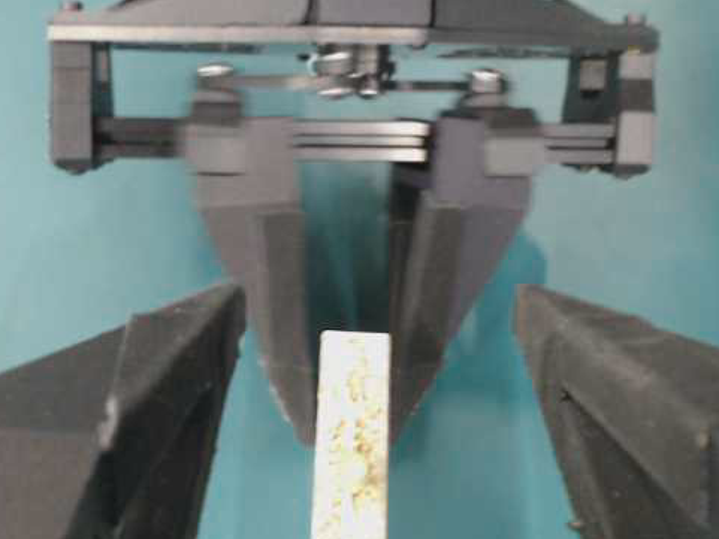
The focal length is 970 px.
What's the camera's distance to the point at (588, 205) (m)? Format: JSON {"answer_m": 0.307}
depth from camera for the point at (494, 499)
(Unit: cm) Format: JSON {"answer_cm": 25.9}
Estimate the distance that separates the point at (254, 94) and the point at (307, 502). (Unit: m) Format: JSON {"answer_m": 0.141}
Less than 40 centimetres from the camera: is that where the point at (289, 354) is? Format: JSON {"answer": true}
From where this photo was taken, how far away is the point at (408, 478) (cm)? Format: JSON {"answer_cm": 26.1}
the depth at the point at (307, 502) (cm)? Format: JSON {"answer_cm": 25.7}
